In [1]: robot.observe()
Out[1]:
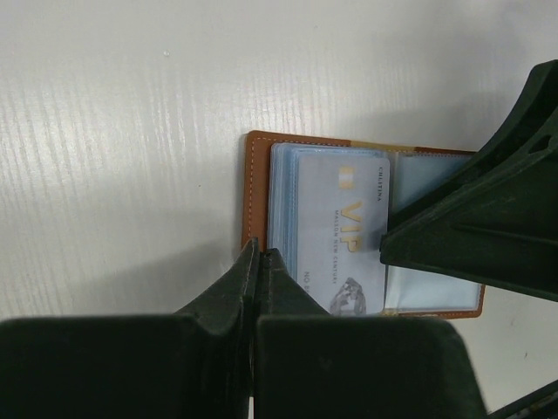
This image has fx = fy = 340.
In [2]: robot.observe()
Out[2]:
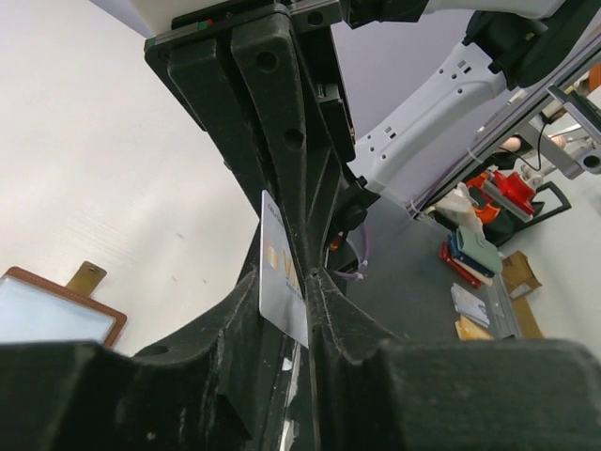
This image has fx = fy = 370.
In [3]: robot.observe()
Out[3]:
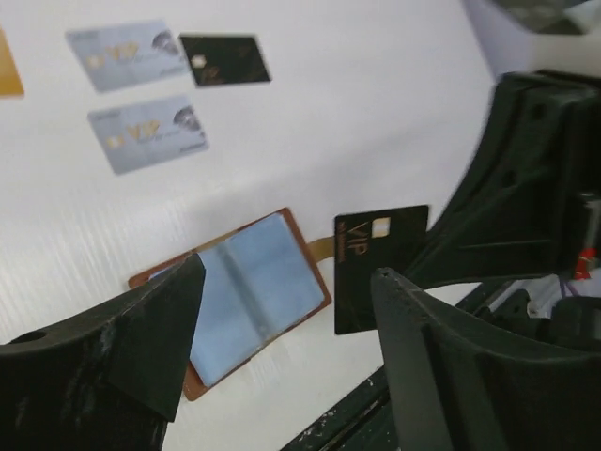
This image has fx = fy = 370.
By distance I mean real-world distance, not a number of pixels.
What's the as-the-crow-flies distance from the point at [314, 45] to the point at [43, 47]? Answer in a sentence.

Measured in 3D, the distance from the point at [314, 45] to the point at [43, 47] is 272 mm.

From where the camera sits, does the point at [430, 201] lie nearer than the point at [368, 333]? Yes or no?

no

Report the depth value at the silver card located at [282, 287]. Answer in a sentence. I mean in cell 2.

The distance from the camera to the silver card located at [282, 287] is 152 mm.

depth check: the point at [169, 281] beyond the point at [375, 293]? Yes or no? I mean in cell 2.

no

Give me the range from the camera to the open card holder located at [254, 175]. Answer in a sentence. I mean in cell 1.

From the lens, the open card holder located at [254, 175] is about 167 mm away.

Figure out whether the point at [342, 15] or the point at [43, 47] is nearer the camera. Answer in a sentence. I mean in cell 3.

Of the point at [342, 15] and the point at [43, 47], the one nearer the lens is the point at [43, 47].

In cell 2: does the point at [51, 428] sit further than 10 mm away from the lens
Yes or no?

yes

